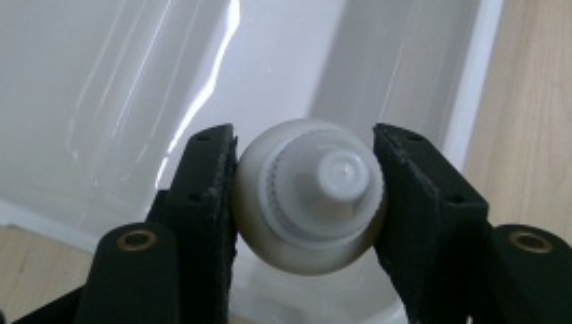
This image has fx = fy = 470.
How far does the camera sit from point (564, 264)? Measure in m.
0.067 m
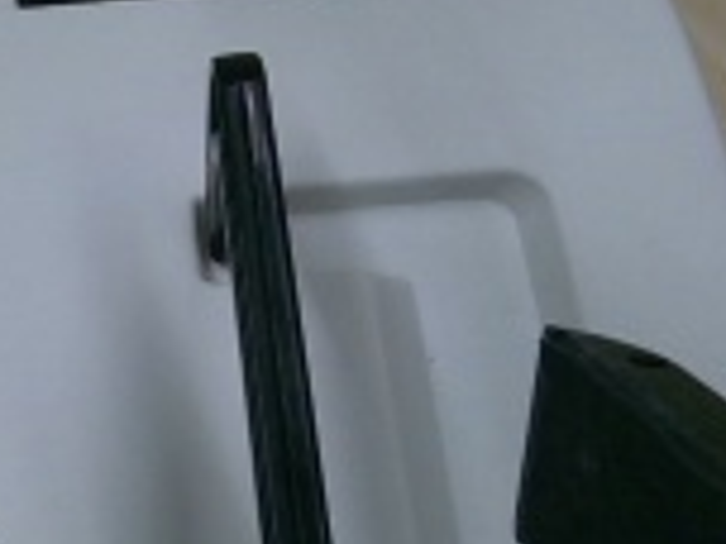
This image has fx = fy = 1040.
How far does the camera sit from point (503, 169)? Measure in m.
0.186 m
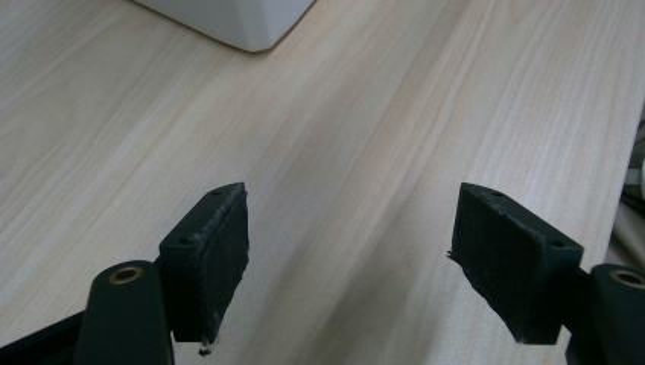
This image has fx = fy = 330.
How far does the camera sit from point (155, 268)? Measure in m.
0.067 m
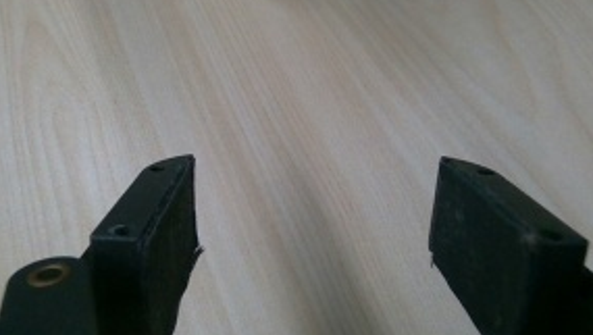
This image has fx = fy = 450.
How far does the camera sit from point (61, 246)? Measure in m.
0.169 m
